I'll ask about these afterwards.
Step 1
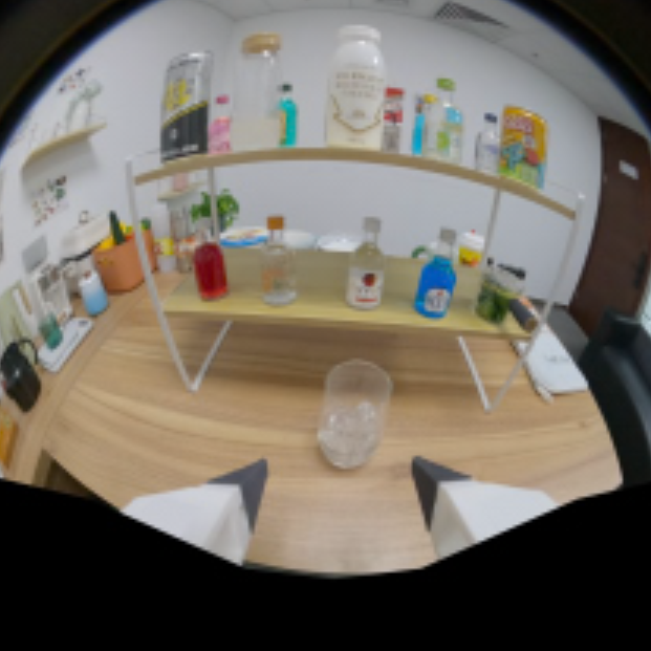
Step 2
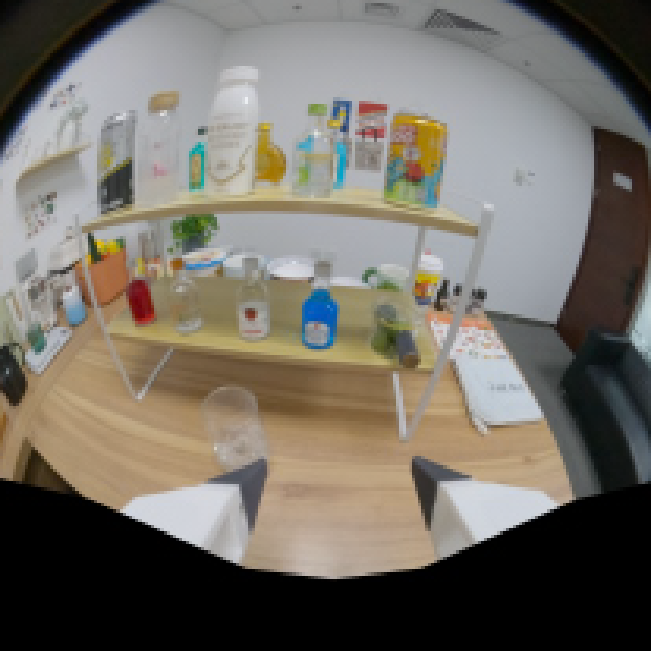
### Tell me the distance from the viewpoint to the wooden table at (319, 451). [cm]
The depth is 37.5 cm.

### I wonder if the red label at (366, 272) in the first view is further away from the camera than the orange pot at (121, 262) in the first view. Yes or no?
No

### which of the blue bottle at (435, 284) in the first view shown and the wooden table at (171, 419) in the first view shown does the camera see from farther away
It would be the wooden table.

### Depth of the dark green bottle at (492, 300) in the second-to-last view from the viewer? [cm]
27.8 cm or so.

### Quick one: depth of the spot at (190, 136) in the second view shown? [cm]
The depth is 139.1 cm.

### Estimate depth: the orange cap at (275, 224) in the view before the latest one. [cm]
The orange cap at (275, 224) in the view before the latest one sits about 26.2 cm away.

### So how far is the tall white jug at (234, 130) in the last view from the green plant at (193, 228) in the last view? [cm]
Roughly 136.2 cm.

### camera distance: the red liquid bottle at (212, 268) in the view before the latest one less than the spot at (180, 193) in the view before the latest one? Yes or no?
Yes

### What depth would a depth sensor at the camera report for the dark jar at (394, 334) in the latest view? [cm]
Estimated at 29.7 cm.

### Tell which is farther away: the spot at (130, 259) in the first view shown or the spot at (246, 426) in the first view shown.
I think the spot at (130, 259) in the first view shown.

